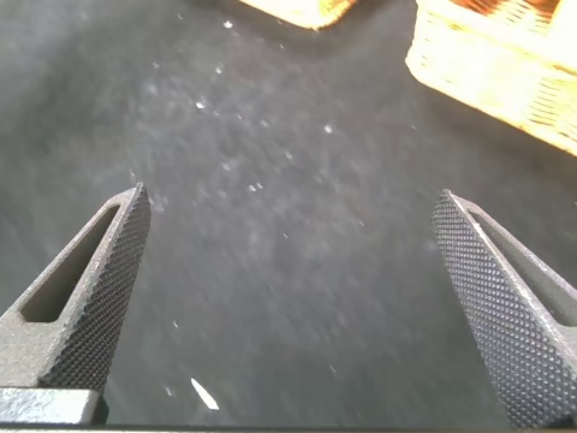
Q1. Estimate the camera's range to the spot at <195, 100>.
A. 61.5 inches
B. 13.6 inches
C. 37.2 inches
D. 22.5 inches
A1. B. 13.6 inches

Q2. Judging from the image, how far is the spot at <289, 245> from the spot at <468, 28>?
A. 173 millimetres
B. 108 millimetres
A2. A. 173 millimetres

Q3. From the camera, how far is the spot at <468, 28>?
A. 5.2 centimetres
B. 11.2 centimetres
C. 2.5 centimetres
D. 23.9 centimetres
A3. D. 23.9 centimetres

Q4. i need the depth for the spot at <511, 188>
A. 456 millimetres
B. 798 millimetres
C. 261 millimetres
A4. C. 261 millimetres

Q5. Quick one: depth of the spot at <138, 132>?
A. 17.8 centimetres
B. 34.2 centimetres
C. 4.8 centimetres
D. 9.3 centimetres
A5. B. 34.2 centimetres

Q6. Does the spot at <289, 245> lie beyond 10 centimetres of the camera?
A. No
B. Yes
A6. B. Yes

